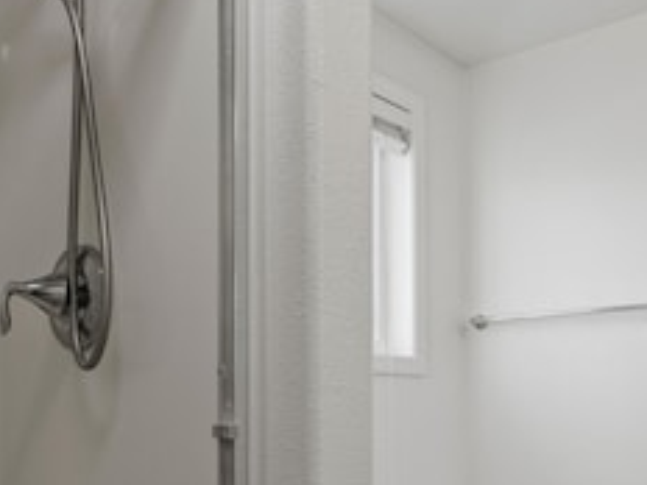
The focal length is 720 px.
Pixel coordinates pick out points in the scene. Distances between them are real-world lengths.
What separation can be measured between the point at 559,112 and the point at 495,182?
347 mm

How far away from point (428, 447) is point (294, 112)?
1782 millimetres

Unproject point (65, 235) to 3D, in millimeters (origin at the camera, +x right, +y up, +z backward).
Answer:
(-406, -6, -1404)

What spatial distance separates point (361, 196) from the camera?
3.35 feet

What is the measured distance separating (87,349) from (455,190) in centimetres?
176

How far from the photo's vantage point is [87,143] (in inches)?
53.6

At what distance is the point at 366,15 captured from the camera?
106cm

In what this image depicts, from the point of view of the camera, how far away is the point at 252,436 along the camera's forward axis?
94 cm

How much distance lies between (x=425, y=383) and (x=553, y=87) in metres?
1.17

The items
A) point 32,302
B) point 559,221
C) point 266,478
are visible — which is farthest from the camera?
point 559,221

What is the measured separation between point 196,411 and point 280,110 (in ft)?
1.37

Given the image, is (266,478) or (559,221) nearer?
(266,478)

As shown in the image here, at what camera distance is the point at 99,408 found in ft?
4.24

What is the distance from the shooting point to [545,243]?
99.5 inches

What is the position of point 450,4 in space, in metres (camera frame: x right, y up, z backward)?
(0.44, 0.77, -2.52)

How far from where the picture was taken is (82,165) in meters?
1.37

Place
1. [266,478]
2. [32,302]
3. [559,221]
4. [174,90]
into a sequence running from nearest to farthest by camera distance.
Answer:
1. [266,478]
2. [174,90]
3. [32,302]
4. [559,221]

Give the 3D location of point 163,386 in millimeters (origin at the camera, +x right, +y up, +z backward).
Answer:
(-222, -219, -1144)

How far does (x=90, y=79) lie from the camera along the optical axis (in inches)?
54.3

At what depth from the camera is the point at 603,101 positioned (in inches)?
96.9

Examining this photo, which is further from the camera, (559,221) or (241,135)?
(559,221)

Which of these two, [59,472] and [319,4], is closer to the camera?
[319,4]

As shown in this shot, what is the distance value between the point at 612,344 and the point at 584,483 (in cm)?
50
